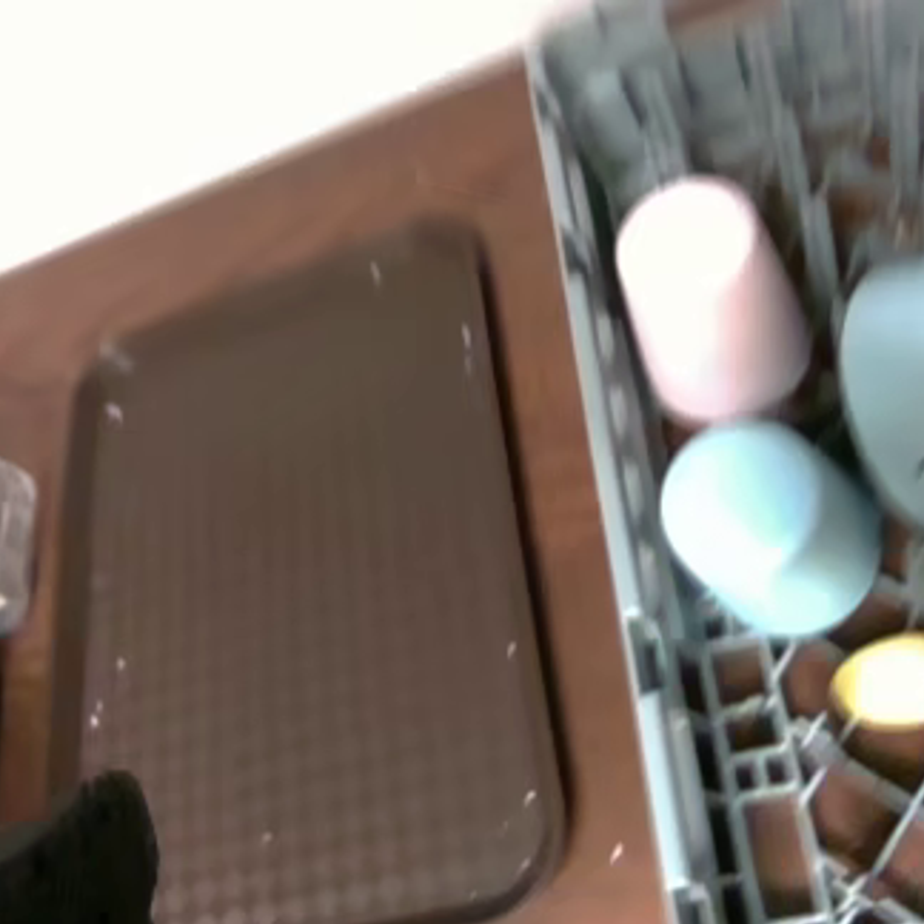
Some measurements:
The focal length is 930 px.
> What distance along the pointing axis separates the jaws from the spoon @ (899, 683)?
23.2 cm
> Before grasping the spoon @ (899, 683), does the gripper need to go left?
No
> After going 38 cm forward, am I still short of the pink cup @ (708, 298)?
No
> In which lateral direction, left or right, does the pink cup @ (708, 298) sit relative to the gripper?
Right
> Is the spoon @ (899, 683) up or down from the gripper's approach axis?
Down
